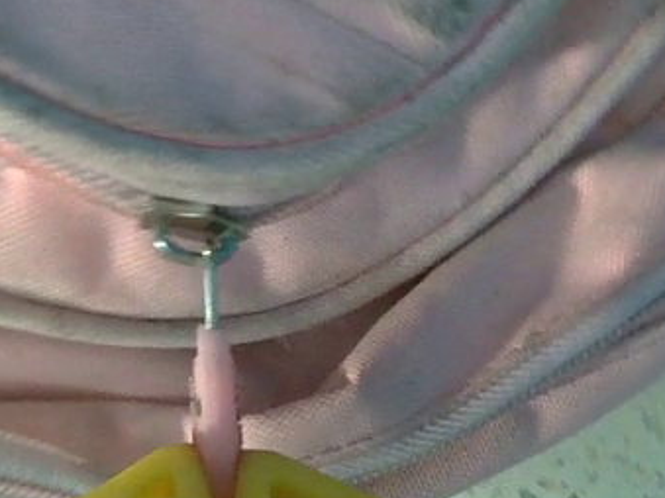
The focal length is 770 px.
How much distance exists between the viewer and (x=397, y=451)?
0.493 ft

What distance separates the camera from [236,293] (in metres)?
0.14

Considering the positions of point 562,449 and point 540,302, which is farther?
point 562,449

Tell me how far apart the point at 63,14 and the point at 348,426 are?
8.9 centimetres

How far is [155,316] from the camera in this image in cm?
13.2

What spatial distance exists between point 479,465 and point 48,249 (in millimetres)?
97

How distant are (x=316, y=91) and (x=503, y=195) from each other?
0.04 meters

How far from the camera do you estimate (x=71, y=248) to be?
122 mm

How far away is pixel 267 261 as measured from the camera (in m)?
0.13

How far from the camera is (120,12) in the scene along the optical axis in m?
0.11

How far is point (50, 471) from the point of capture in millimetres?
132

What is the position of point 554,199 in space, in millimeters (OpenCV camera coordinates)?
(42, -10, 155)

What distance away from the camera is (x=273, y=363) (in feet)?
0.49

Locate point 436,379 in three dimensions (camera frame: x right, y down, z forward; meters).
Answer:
(0.019, 0.025, 0.152)

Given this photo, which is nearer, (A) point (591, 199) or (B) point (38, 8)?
(B) point (38, 8)

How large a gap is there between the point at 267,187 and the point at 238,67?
0.064ft

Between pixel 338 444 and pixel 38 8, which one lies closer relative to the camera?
pixel 38 8
